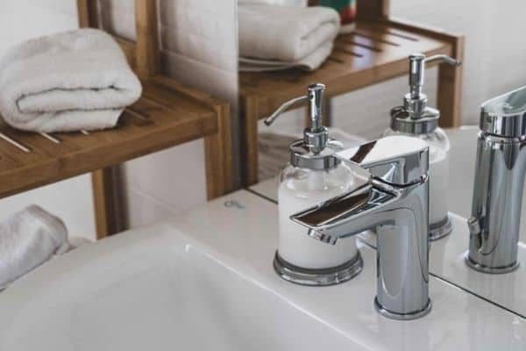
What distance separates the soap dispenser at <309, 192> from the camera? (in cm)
In camera coordinates, the soap dispenser at <309, 192> has a depth of 122.9 cm.
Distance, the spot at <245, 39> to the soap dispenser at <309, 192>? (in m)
The Euclidean distance from the spot at <245, 39> to the soap dispenser at <309, 192> measures 0.253 m.
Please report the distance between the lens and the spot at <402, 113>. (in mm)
In this image, the depth of the spot at <402, 113> is roughly 1267 mm.
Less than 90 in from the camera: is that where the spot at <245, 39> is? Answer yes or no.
Yes.
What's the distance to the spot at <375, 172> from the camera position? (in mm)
Seen from the camera, the spot at <375, 172> lies at a depth of 1132 mm.
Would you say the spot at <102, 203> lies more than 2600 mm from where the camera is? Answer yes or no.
No.
